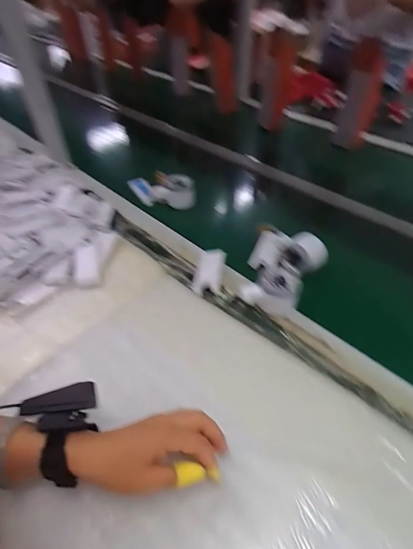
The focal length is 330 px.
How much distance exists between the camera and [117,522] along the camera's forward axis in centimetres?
32.3

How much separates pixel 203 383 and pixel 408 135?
3.410 ft

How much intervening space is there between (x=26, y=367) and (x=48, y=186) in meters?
0.41

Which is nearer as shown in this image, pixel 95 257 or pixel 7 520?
pixel 7 520

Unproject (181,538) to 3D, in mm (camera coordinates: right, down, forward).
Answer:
(-26, 266, 314)

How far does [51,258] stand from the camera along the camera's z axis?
0.54 metres

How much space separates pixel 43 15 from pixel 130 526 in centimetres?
289.8

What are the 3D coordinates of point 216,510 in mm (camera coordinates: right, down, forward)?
(10, 248, 331)

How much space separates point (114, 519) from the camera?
324 mm

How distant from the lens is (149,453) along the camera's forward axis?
0.30 metres

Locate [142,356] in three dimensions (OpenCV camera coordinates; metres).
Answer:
(-0.092, 0.118, 0.459)

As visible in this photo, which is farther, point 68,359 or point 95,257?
point 95,257

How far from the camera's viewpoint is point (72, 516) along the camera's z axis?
1.054 ft

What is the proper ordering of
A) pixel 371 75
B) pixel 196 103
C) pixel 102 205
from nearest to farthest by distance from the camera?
1. pixel 102 205
2. pixel 371 75
3. pixel 196 103

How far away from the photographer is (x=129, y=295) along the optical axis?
51.1 cm

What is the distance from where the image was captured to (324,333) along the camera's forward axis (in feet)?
1.57

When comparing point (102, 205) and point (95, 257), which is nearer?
point (95, 257)

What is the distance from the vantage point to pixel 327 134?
1.01 metres

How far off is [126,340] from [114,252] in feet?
0.61

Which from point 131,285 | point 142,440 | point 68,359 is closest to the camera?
point 142,440

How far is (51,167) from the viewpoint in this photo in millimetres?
783

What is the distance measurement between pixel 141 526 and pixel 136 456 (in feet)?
0.30

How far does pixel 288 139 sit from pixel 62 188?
2.345 ft
